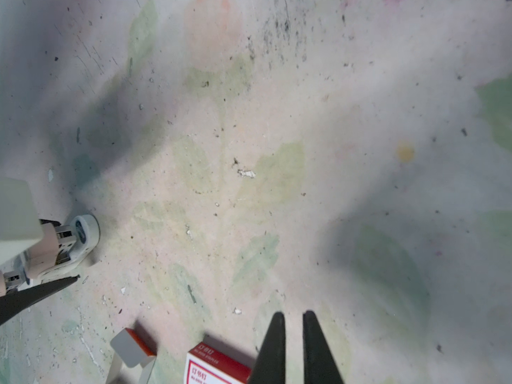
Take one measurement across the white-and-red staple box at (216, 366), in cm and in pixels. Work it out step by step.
Physical size ≈ 3.8 cm
Endpoints: (185, 366), (245, 366)
Apparent size = 245 - 185 = 60 px
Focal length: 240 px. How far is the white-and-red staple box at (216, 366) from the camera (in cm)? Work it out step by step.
Depth = focal length * physical size / apparent size = 240 * 3.8 / 60 = 15.2 cm
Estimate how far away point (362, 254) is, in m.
0.112
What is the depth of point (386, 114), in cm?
10.4
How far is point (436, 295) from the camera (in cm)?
10.0
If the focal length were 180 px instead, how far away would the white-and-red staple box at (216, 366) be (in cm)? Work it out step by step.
Depth = focal length * physical size / apparent size = 180 * 3.8 / 60 = 11.4 cm
